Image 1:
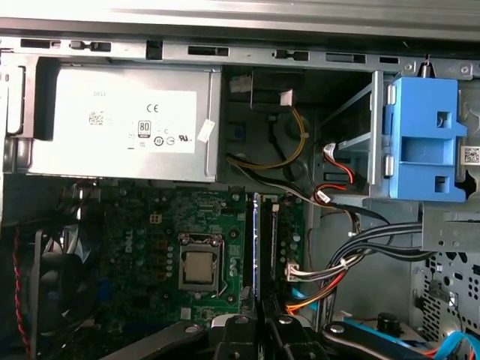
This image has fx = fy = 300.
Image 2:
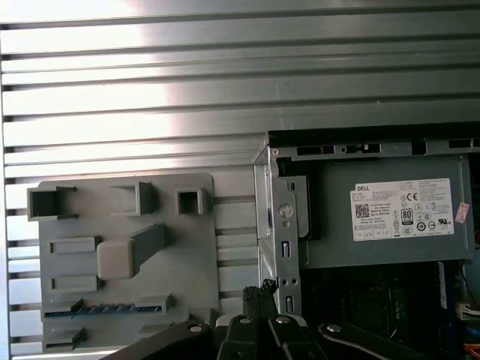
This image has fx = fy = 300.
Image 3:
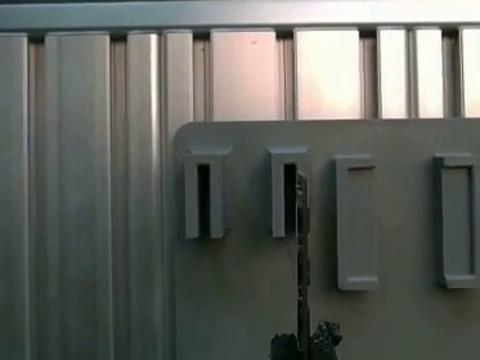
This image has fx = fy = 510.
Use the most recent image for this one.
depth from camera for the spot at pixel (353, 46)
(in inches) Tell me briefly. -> It's 9.2 in away.
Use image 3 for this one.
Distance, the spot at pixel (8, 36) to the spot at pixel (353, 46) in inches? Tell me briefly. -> I get 6.4 in.
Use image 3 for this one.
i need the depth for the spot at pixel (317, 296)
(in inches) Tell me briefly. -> 9.3 in or so.
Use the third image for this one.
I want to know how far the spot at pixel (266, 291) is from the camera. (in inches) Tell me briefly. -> Looks like 9.4 in.
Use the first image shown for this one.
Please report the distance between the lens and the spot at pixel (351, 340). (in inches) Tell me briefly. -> 3.9 in from the camera.
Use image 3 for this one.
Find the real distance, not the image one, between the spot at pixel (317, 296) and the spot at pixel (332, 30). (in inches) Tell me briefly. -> Best guess: 4.9 in.
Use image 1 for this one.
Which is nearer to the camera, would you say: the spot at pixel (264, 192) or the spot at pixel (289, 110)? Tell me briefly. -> Pretty sure it's the spot at pixel (289, 110).
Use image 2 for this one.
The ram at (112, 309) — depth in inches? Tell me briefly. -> About 14.0 in from the camera.
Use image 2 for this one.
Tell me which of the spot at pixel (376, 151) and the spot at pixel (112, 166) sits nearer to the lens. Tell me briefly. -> Looks like the spot at pixel (376, 151).
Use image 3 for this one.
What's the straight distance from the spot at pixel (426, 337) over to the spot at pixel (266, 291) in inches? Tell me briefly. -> That's roughly 3.0 in.
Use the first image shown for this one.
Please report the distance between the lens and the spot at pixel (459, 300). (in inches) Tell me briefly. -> Looks like 11.6 in.
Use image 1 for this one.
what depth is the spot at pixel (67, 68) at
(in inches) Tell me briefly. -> That's 8.0 in.
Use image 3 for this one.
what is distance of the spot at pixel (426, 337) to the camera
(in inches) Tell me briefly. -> Maybe 9.3 in.
